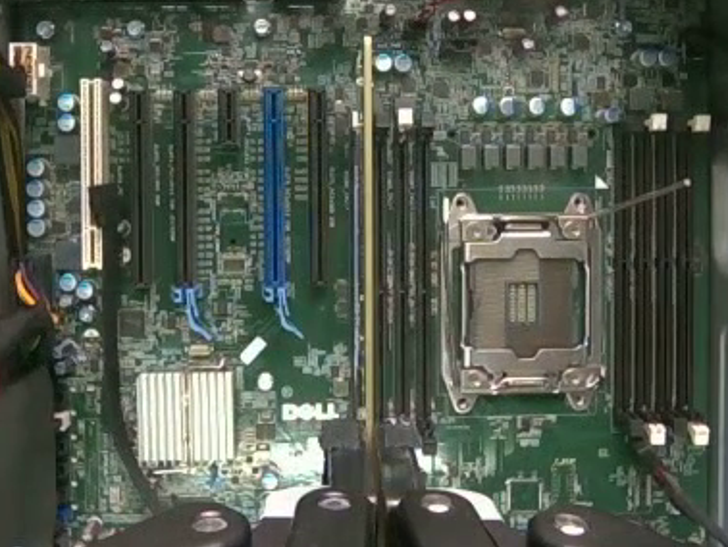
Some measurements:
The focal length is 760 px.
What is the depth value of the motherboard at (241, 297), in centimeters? 35.6 cm
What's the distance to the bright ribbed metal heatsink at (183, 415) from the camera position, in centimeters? 34.8 cm
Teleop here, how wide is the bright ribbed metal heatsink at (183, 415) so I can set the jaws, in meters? 0.044 m
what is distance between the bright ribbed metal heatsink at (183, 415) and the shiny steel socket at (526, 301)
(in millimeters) 168 mm
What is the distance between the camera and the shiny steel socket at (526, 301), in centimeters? 35.7 cm
